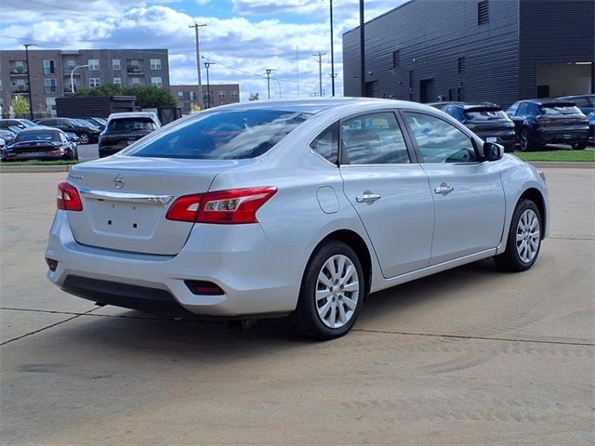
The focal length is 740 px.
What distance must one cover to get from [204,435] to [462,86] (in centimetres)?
4962

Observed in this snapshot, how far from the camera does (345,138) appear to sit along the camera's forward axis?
552cm

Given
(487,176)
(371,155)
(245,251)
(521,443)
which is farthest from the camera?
(487,176)

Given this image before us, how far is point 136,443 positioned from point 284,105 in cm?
305

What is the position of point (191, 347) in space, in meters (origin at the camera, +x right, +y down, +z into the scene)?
(-0.75, 0.88, 5.21)

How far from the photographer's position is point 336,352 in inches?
197

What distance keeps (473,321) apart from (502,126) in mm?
16396

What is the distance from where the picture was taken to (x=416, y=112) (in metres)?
6.29

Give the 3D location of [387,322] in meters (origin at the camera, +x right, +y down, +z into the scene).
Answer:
(0.69, 0.77, 5.71)

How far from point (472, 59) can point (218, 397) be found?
47671mm

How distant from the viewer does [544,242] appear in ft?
28.5

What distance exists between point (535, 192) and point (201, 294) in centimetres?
412

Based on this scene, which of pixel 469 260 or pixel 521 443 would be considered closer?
pixel 521 443

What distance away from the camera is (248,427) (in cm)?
387

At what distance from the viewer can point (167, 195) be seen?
4707 mm

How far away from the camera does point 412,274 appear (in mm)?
5875

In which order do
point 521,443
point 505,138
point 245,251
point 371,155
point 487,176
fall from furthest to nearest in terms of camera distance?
point 505,138, point 487,176, point 371,155, point 245,251, point 521,443

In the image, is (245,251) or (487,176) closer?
(245,251)

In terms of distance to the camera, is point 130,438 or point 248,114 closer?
point 130,438

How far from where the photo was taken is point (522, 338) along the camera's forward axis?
17.2ft

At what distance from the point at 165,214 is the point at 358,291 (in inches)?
60.7

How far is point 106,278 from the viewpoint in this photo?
4.91 metres

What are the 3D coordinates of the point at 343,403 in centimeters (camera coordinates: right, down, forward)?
(26, 101, 415)
